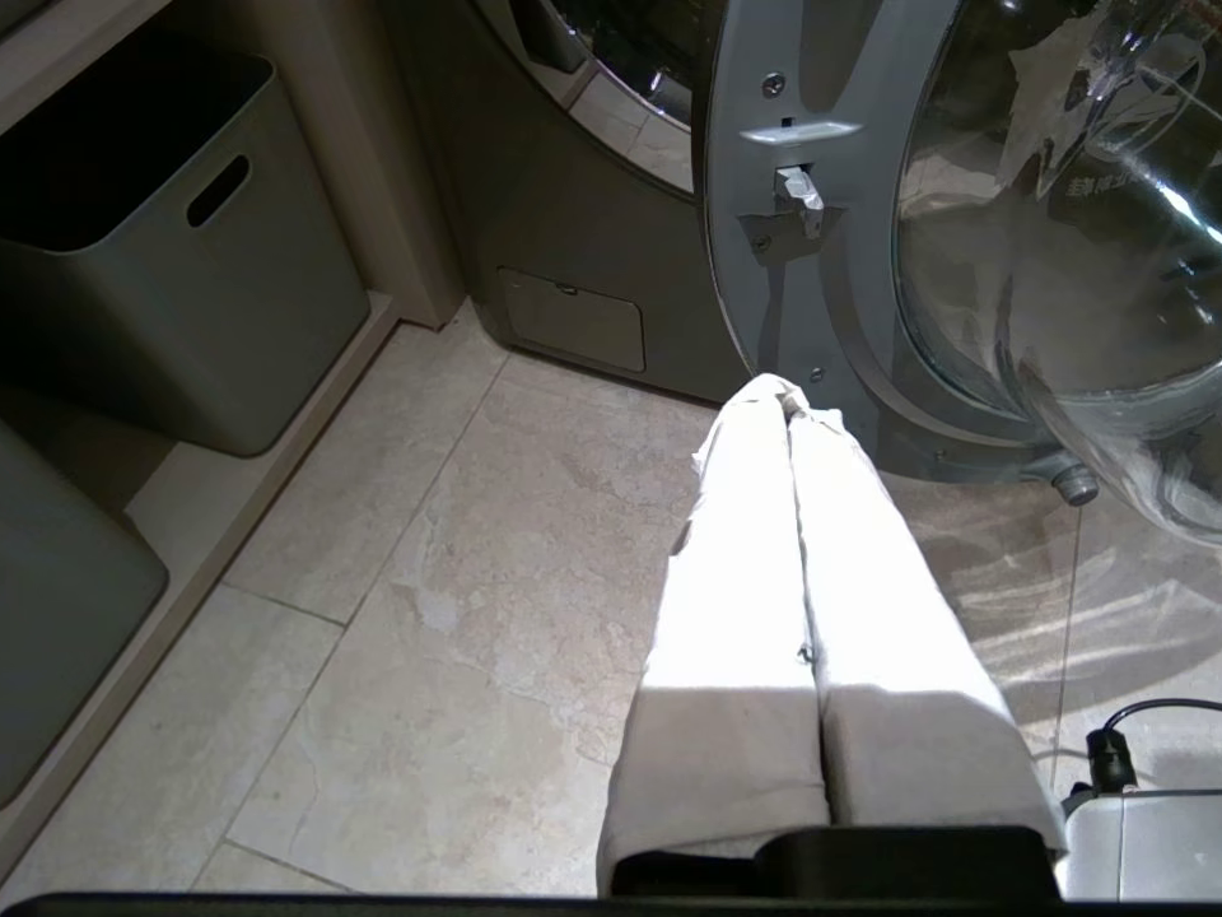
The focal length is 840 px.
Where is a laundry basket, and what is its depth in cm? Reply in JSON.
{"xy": [129, 237], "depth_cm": 64.8}
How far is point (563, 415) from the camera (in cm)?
99.0
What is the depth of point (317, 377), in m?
0.934
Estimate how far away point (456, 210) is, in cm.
86.7
